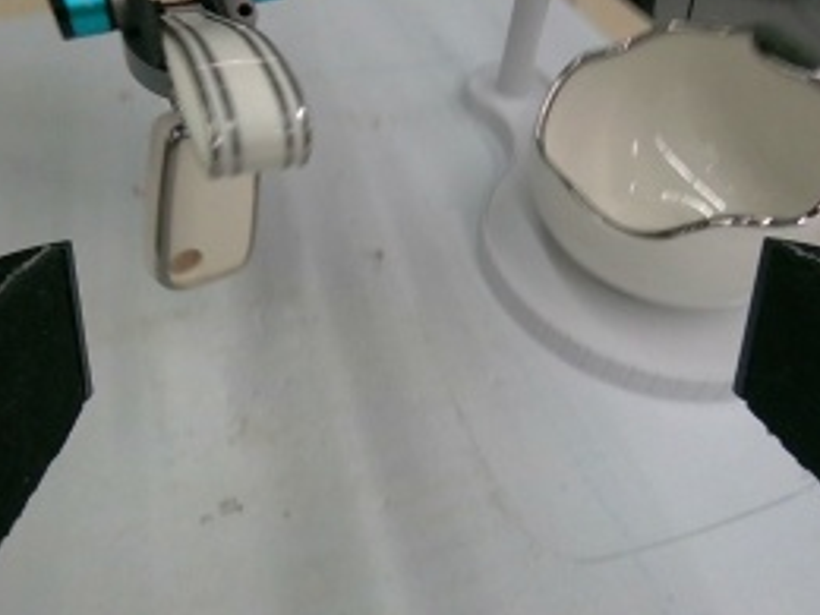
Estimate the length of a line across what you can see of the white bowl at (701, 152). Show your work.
Actual size ≈ 12.5 cm
Edge pixels: (640, 294), (753, 41)
Size in pixels = √((753 − 640)² + (294 − 41)²) = 277 px
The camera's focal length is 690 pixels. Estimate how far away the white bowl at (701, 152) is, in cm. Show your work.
Depth = focal length × actual size / size in pixels = 690 × 12.5 / 277 = 31.1 cm
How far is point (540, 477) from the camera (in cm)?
26.8
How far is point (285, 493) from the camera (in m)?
0.259
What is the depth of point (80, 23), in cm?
17.0
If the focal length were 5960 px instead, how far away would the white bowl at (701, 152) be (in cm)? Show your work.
Depth = focal length × actual size / size in pixels = 5960 × 12.5 / 277 = 269.0 cm
